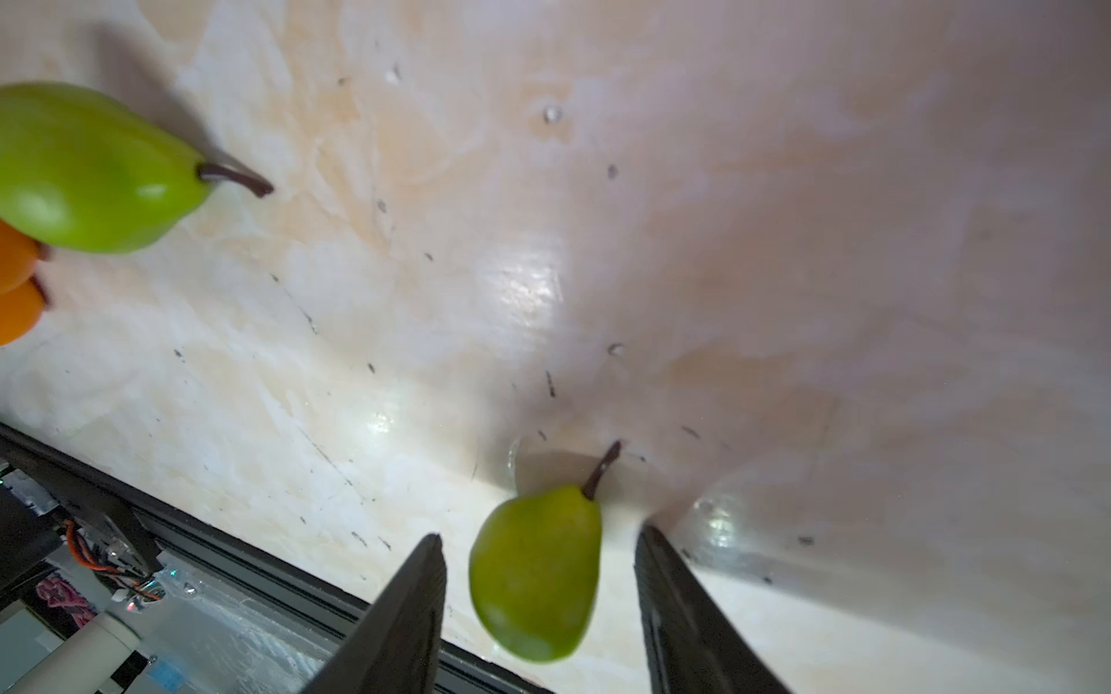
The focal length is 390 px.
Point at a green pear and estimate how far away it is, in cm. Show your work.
Pixel: (538, 545)
Opposite edges: (479, 534), (599, 555)
Size in pixels = √((599 - 479)² + (555 - 534)²) = 122 px
Physical size ≈ 2.7 cm
Distance from the camera = focal length × physical size / size in pixels = 390 × 2.7 / 122 = 8.6 cm
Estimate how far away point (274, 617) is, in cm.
23.5
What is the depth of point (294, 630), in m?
0.231
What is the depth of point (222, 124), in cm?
8.3
